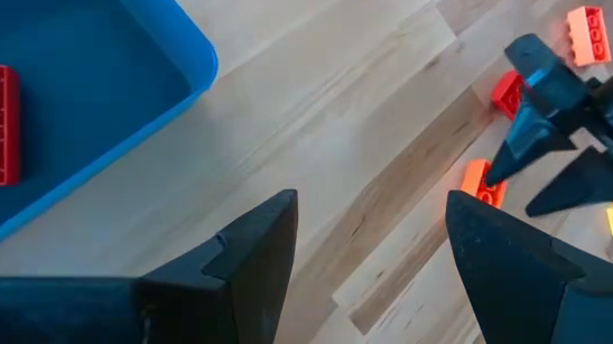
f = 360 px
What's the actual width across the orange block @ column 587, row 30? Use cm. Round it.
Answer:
Best guess: 4 centimetres.
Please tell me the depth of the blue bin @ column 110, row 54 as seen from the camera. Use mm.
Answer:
Approximately 237 millimetres.
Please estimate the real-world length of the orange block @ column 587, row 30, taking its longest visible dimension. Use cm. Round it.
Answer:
Approximately 7 centimetres.
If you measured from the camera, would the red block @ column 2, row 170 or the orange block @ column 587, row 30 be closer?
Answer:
That would be the red block.
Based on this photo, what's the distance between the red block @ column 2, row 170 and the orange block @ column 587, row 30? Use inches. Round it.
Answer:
It comes to 21 inches.
